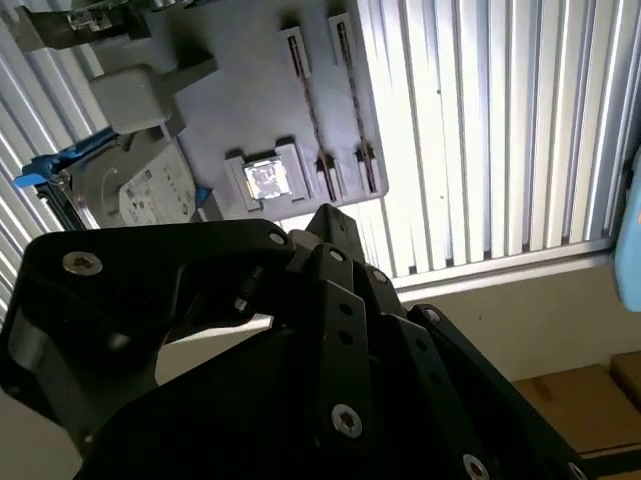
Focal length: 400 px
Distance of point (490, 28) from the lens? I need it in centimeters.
30.6 cm
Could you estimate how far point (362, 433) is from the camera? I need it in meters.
0.062 m
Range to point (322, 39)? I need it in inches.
11.9 in
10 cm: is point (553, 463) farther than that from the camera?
no
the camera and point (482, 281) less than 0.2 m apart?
no
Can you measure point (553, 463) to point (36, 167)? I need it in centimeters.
23.9 cm
